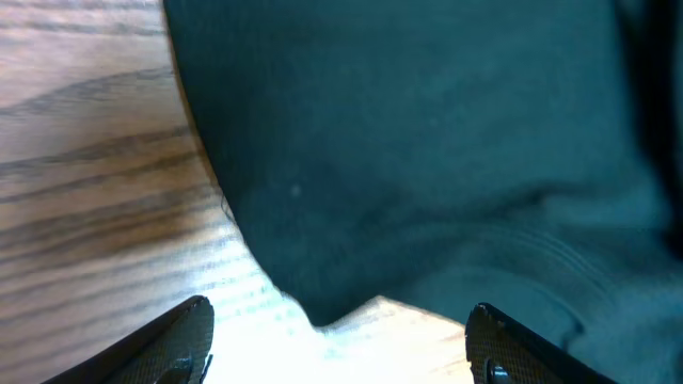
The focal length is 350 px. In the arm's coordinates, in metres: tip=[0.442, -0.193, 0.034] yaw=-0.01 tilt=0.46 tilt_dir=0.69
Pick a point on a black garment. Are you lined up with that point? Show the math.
Black garment: at (428, 128)
Where the gripper would land: (302, 262)
Gap right in the picture ≈ 0.053 m
Gap up in the picture ≈ 0.052 m
Picture right, in the arm's axes = (cos(yaw), sin(yaw)) = (cos(-0.01), sin(-0.01)) = (1.000, -0.010)
Picture up, in the arm's axes = (-sin(yaw), cos(yaw)) = (0.010, 1.000)
Move = gap right * picture right + gap up * picture up = 0.053 * (1.000, -0.010) + 0.052 * (0.010, 1.000) = (0.054, 0.051) m
Target = tip + move = (0.442, -0.193) + (0.054, 0.051) = (0.496, -0.142) m
Length of the move = sqrt(0.054^2 + 0.051^2) = 0.074 m
Lined up (within 0.02 m)? 0.074 >= 0.02, so no
